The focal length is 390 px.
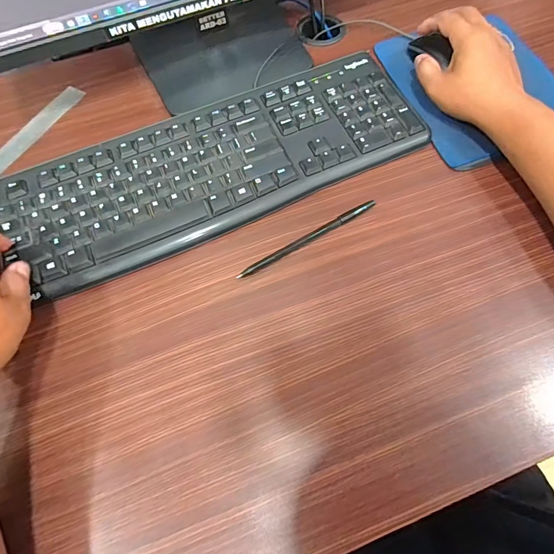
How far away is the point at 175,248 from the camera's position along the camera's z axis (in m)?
0.375

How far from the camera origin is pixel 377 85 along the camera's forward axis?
0.422m

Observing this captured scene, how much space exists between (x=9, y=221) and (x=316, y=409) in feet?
1.085

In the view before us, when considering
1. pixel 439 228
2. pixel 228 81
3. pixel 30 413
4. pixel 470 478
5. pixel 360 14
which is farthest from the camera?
pixel 360 14

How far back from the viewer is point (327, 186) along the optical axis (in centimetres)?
38.8

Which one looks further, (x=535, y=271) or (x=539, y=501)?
(x=539, y=501)

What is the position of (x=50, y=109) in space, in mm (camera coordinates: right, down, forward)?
(-272, -203, 465)

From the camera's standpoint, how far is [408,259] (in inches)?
14.32

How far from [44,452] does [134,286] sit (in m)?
0.142

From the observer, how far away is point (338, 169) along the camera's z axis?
39.0 centimetres

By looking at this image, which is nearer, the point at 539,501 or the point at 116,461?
the point at 116,461

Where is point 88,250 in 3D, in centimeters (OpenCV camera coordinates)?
(-17.3, -2.6, 36.7)

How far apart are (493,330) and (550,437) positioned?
84 mm

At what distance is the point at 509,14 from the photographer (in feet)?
1.885

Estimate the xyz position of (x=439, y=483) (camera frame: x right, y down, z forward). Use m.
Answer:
(0.118, 0.147, 0.297)

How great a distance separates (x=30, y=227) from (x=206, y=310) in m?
0.188

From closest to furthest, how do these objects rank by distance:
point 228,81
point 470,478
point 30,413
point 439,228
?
1. point 470,478
2. point 30,413
3. point 439,228
4. point 228,81

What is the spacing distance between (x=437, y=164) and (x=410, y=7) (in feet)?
0.971

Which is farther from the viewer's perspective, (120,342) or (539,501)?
(539,501)

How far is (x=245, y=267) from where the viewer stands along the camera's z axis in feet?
1.214

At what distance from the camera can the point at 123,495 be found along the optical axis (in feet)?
1.012

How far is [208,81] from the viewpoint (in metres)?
0.458

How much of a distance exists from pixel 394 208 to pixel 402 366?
15.0 cm
